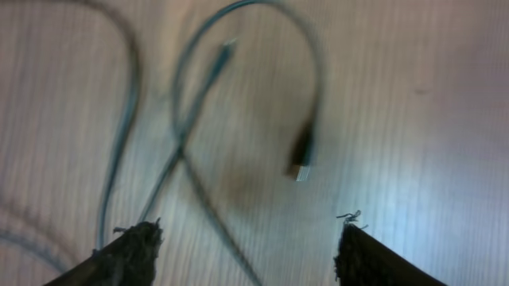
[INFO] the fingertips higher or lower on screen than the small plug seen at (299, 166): Lower.
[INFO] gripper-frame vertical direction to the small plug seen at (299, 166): Down.
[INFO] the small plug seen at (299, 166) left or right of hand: Right.
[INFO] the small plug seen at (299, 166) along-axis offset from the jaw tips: 11.9 centimetres.
